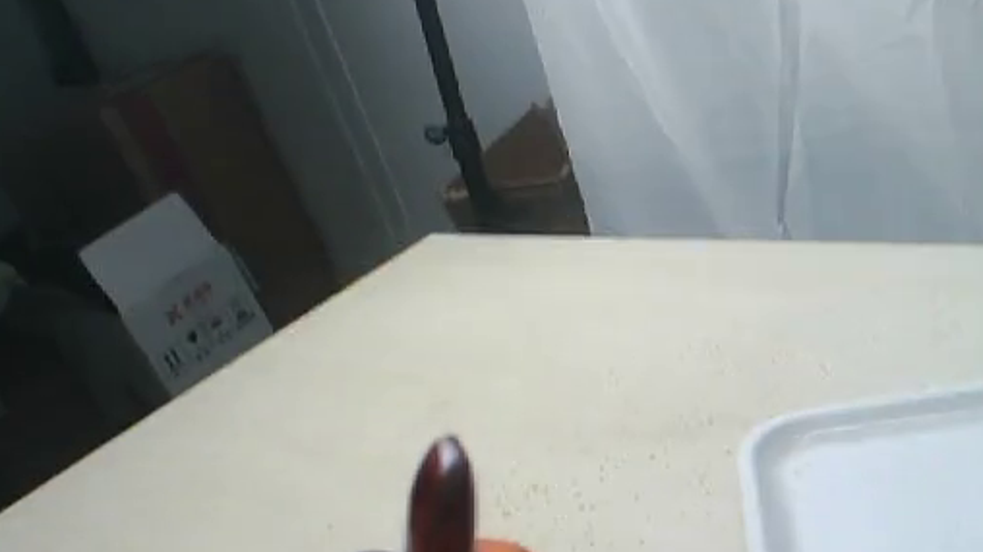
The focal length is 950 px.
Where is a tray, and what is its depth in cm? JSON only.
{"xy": [898, 512], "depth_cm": 36.2}
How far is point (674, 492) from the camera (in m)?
0.422
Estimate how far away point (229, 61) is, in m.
1.729
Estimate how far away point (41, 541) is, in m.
0.605
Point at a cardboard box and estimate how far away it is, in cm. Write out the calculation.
Position in the image: (177, 285)
Endpoints: (126, 325), (231, 256)
Apparent size = sqrt((231 - 126)^2 + (325 - 256)^2) = 126 px
Actual size ≈ 20.1 cm
Distance from the camera = focal length * actual size / apparent size = 950 * 20.1 / 126 = 151.5 cm
